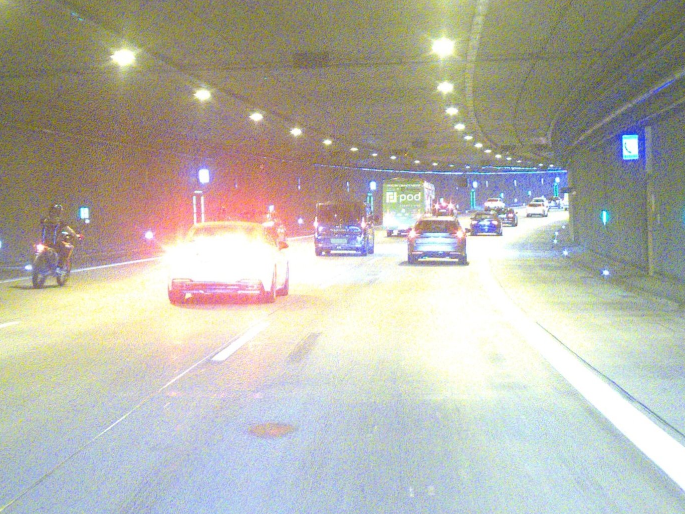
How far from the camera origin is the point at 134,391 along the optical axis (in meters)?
14.5

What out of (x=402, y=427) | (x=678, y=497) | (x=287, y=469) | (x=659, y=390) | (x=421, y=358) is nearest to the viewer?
(x=678, y=497)

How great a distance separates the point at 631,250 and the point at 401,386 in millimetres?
34381

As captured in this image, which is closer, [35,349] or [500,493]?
[500,493]

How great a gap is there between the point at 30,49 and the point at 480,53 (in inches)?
399

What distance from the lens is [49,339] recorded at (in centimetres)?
2031

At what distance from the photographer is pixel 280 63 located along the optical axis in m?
39.6

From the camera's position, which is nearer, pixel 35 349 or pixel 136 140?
pixel 35 349

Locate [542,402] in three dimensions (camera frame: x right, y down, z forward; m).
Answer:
(1.64, 1.19, 14.01)

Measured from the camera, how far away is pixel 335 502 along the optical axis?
9017 mm

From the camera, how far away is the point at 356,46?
119ft

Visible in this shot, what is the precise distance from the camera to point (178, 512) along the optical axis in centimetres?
875

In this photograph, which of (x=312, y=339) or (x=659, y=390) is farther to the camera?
(x=312, y=339)

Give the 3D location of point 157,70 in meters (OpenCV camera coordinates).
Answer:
(-4.24, -4.25, 39.35)

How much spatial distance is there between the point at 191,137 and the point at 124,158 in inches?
474

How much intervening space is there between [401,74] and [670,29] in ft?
35.3

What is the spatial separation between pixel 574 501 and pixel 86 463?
3130mm

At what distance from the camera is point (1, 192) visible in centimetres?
4259

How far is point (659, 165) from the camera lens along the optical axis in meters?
38.8

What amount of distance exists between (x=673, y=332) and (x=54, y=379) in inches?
386

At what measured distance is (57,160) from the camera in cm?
4822

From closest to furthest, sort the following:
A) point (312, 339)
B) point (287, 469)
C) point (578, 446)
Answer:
point (287, 469) → point (578, 446) → point (312, 339)

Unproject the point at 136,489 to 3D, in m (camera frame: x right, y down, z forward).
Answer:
(-1.13, 1.27, 9.44)
